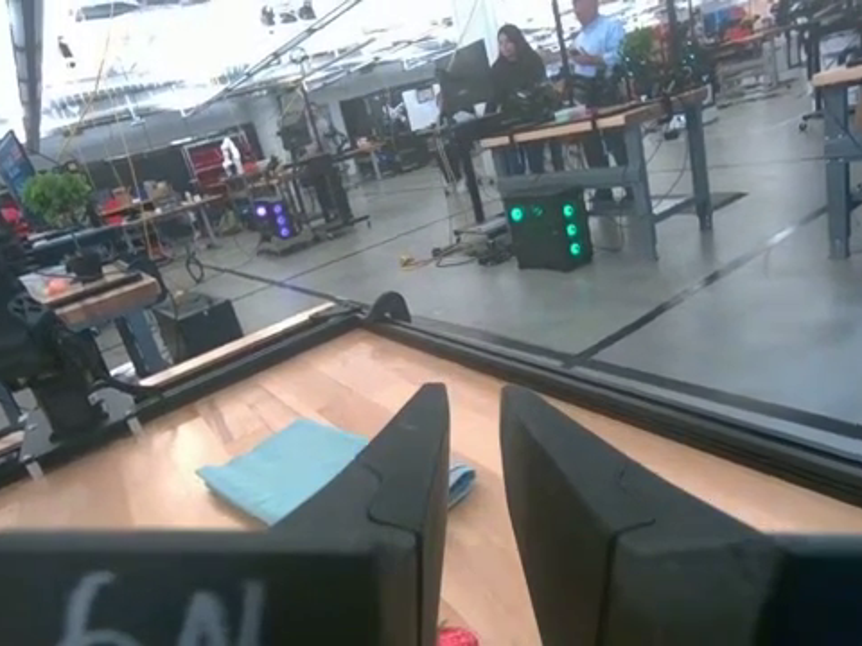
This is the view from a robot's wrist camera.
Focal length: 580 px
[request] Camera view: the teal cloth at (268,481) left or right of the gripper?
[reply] Left, as far as I can tell.
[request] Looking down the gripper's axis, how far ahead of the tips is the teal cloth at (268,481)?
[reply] 11.7 inches ahead.
